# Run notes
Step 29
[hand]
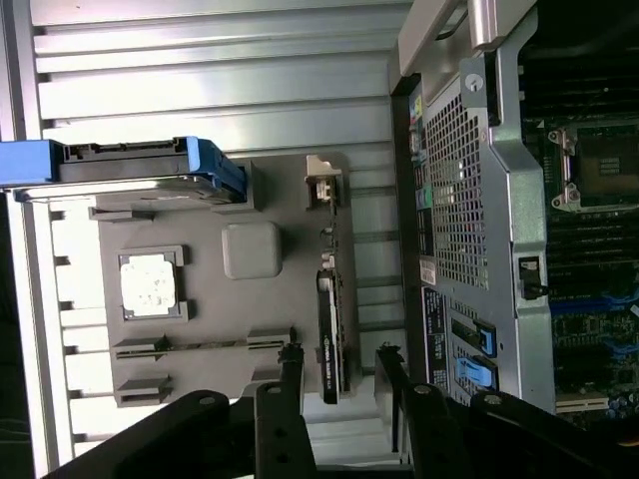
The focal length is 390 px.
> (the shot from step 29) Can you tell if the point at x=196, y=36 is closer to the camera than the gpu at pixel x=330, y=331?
No
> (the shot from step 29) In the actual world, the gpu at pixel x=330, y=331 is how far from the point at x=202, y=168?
14.2 cm
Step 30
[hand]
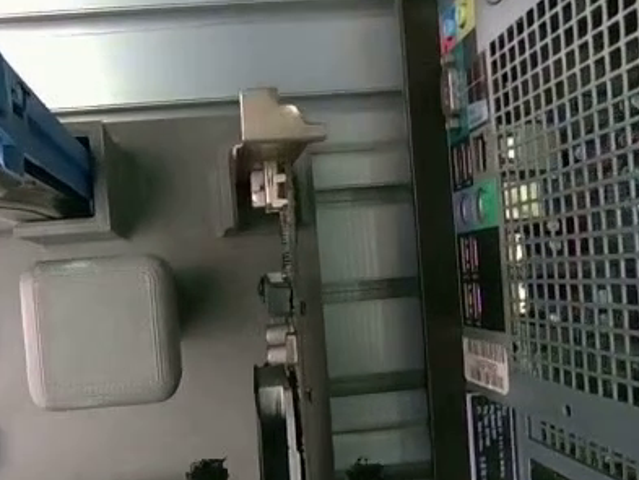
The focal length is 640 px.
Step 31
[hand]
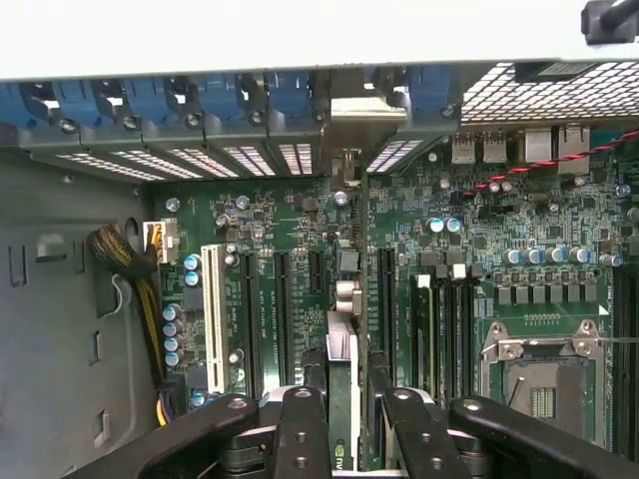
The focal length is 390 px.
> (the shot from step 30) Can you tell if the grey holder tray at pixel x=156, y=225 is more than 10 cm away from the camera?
Yes
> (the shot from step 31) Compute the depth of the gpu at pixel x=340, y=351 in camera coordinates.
13.9 cm
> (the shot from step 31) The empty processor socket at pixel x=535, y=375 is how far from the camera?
23.8 cm
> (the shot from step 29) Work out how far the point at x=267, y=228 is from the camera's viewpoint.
20.1 cm
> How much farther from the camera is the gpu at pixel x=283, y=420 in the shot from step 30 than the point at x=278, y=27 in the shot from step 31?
10.3 cm
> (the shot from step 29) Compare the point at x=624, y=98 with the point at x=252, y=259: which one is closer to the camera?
The point at x=252, y=259
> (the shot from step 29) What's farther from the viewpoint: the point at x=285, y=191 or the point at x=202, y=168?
The point at x=285, y=191
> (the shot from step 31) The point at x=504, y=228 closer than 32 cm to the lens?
Yes
